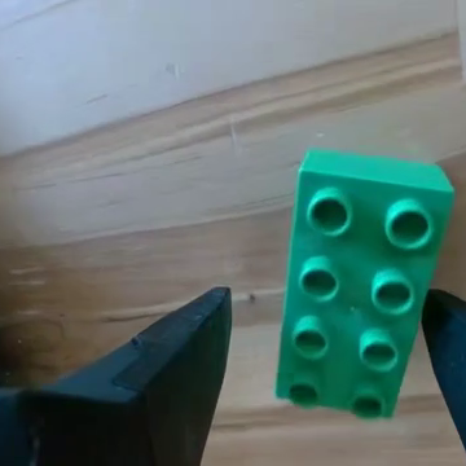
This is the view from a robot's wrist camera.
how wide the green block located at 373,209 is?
1.2 in

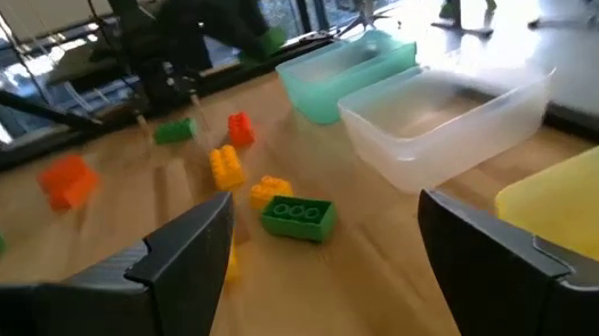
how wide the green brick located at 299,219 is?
1.5 in

